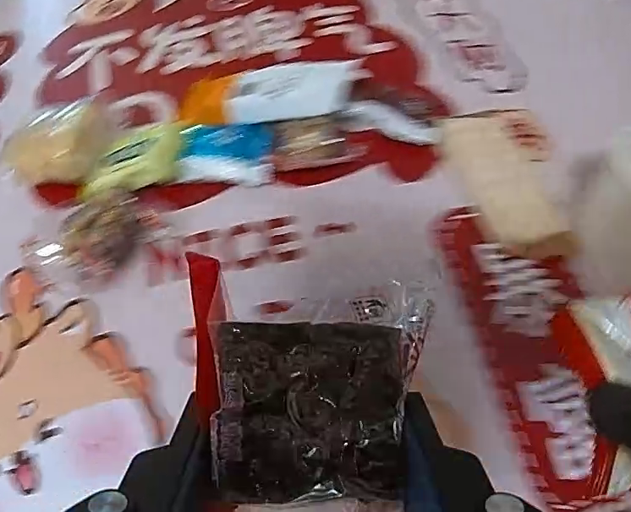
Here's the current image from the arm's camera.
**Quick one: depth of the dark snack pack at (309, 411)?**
11 cm

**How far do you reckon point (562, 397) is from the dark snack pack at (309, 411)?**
23 cm

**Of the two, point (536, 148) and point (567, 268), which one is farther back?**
point (536, 148)

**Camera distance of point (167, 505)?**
8 cm

